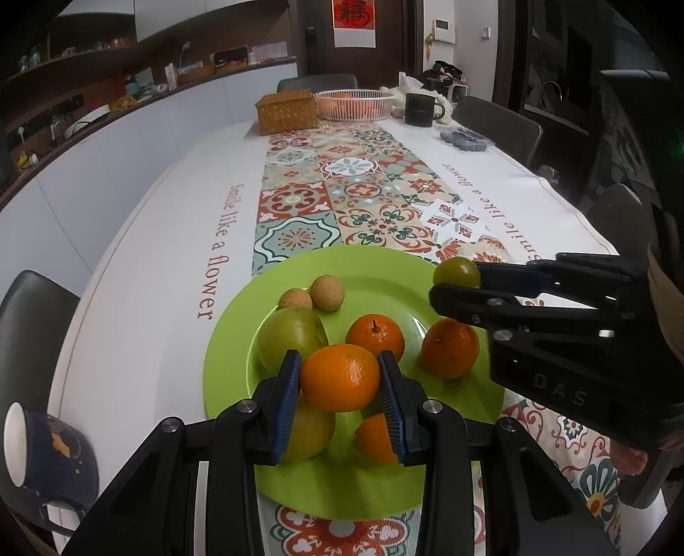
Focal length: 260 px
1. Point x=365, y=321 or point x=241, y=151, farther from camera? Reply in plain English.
In terms of distance to the camera, between point x=365, y=321 and point x=241, y=151 the larger belongs to point x=241, y=151.
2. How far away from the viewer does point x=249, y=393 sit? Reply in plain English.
The distance between the lens and point x=249, y=393 is 0.166 meters.
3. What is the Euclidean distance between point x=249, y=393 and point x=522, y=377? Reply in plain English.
The estimated distance from point x=522, y=377 to point x=249, y=393 is 0.164 meters.
